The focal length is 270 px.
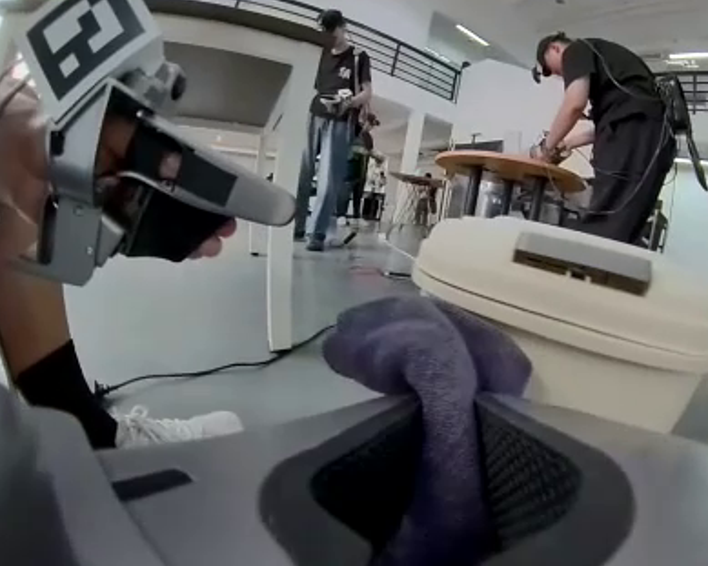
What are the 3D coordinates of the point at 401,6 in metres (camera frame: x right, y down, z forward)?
(0.500, -5.558, 4.033)

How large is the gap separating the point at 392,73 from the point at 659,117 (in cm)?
532.9

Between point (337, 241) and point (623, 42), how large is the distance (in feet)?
25.88

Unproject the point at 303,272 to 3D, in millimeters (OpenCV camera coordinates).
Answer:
(-265, -55, 1478)

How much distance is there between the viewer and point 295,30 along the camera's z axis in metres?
0.47

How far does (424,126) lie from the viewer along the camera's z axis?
531.9cm

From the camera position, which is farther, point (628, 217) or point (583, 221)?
point (583, 221)

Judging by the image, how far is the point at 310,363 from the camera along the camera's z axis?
0.71 metres

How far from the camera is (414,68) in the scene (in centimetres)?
459.6

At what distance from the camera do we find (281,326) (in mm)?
710

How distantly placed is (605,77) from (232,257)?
207.5 centimetres

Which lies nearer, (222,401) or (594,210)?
(222,401)

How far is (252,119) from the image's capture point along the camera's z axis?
4.241 feet

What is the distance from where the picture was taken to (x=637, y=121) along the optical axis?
0.58 meters

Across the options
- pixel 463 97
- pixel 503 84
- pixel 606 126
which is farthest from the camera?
pixel 463 97

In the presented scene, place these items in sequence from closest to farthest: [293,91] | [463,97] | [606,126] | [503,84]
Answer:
1. [293,91]
2. [606,126]
3. [503,84]
4. [463,97]

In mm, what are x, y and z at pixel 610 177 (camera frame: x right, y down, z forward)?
(996, -426, 729)

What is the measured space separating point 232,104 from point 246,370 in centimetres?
102.4

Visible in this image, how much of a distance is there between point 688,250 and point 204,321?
6.10 meters

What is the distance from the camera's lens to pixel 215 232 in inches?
7.77

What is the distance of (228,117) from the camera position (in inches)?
49.80

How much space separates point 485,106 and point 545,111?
1379mm

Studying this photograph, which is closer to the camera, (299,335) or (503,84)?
(299,335)
